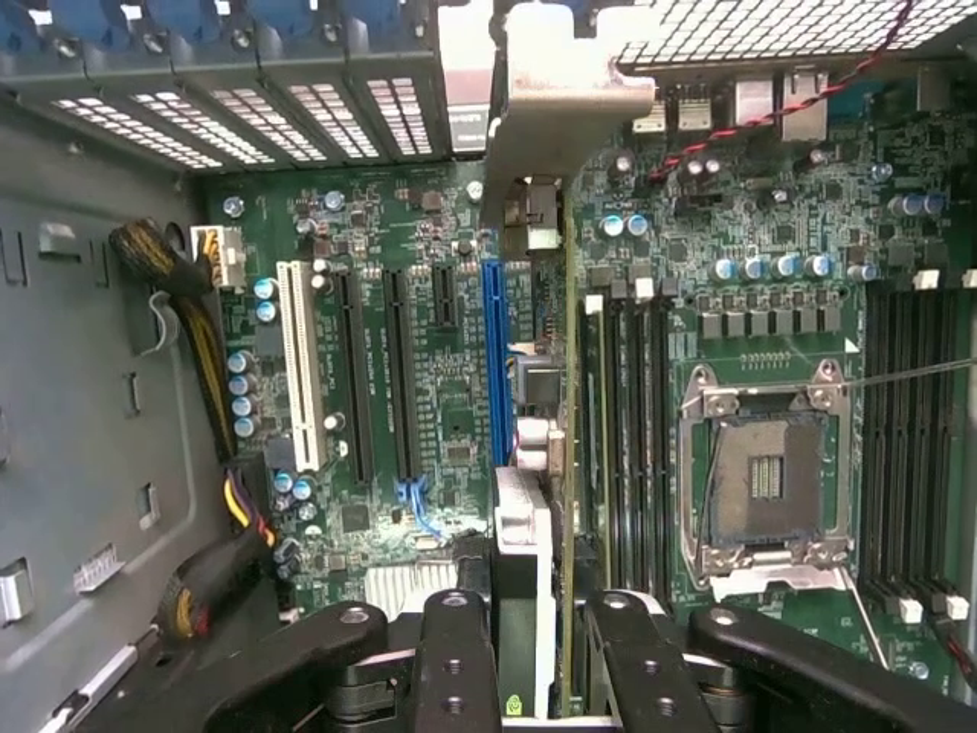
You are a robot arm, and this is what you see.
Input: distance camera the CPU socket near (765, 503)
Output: 266 millimeters
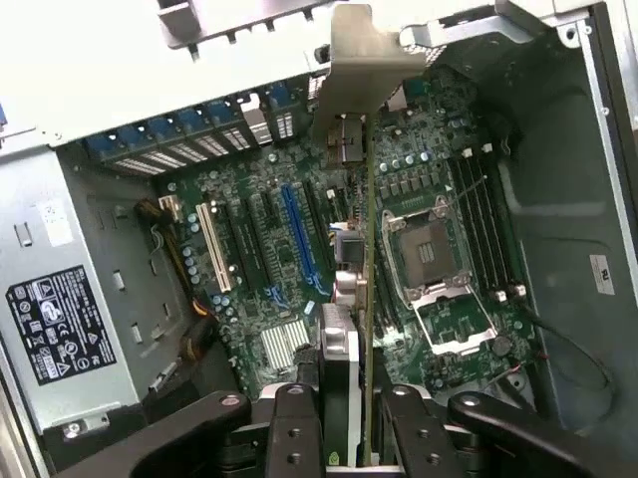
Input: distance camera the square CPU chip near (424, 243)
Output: 389 millimeters
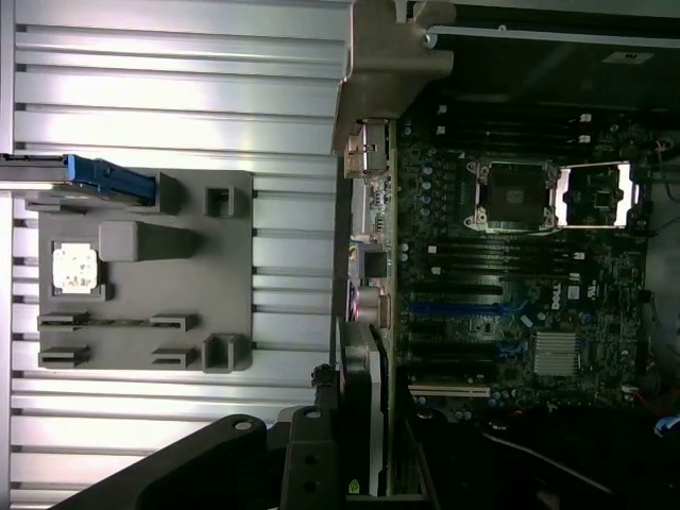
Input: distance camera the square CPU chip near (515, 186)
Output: 420 millimeters
